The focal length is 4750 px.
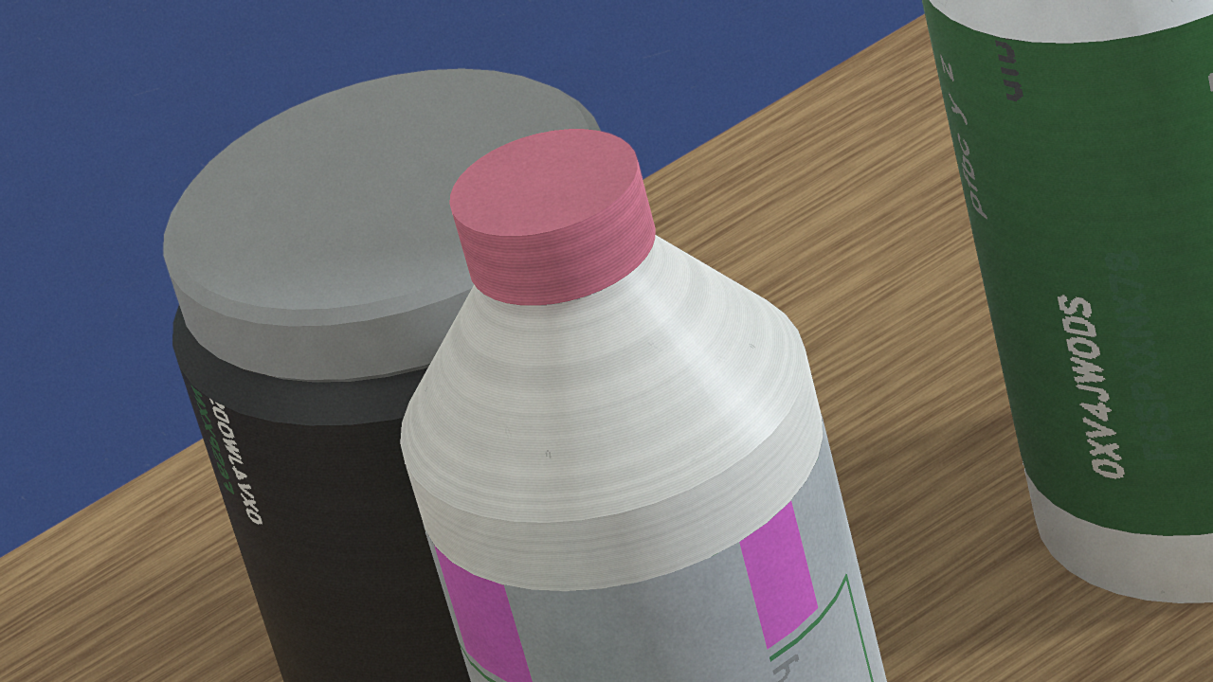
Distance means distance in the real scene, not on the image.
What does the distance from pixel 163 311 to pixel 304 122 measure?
2.102m

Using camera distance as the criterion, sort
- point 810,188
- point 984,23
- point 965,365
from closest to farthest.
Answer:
point 984,23 → point 965,365 → point 810,188

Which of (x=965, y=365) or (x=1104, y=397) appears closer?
(x=1104, y=397)

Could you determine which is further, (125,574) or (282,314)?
(125,574)

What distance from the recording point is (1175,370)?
2.647 ft

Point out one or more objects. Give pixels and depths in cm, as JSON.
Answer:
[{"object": "bottle", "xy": [624, 448], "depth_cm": 73.2}]

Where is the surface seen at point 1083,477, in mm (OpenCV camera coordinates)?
(83, 24, 830)

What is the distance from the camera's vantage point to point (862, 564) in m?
0.867

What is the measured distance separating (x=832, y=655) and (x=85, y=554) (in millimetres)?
212

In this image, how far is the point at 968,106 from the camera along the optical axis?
2.617ft

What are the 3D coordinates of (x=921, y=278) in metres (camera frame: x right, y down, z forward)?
(0.062, -0.012, 0.941)

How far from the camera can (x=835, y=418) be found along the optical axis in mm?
907

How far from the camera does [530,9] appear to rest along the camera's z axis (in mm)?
3144

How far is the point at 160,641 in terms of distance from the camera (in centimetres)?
89.6

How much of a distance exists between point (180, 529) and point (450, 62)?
7.203 feet

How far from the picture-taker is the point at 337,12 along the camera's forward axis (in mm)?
3201

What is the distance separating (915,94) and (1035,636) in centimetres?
19.3

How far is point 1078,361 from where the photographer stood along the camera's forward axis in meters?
0.813
